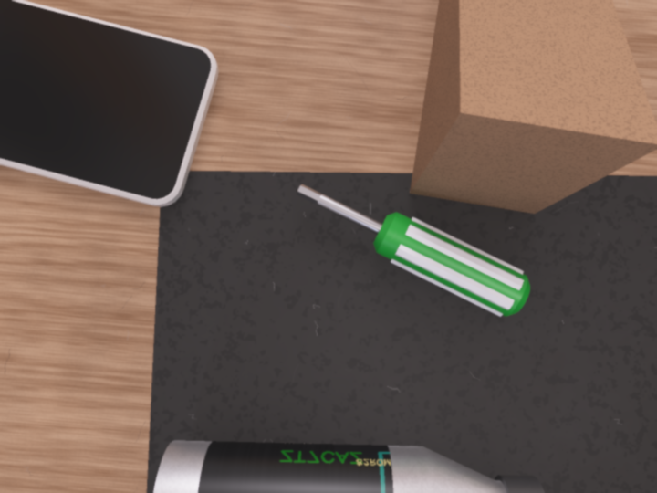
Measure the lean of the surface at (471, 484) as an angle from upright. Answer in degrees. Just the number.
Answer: 33
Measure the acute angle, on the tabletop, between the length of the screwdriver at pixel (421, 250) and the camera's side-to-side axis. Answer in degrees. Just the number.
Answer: 27
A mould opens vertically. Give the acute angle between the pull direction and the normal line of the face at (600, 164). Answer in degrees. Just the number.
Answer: 90
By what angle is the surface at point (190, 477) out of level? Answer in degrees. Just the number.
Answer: 40
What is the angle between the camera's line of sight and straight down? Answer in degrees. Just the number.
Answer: 7
